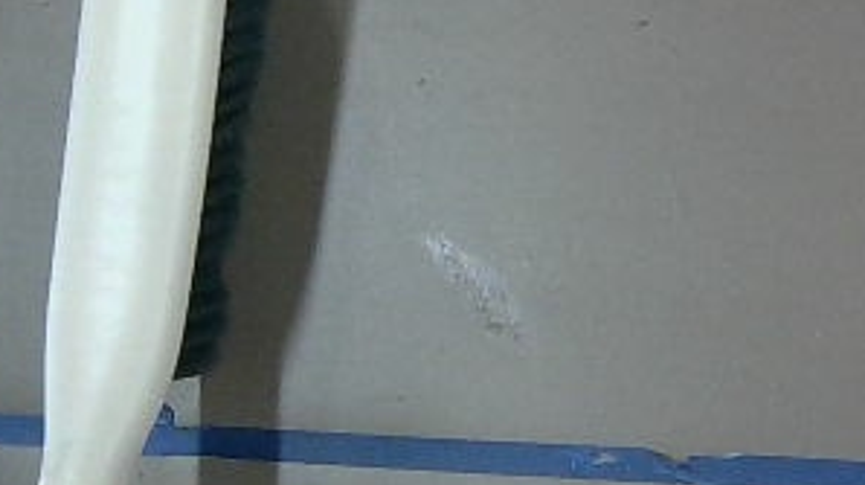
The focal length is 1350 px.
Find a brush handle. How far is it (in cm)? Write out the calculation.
Position in the image: (143, 88)
Edges: (51, 299), (183, 317)
Span in the image = √((183 - 51)² + (317 - 299)²) = 133 px
Real span ≈ 3.4 cm
Distance from the camera = focal length × real span / span in the image = 1350 × 3.4 / 133 = 34.5 cm
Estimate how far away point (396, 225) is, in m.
0.393
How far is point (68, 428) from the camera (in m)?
0.348
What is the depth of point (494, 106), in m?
0.388
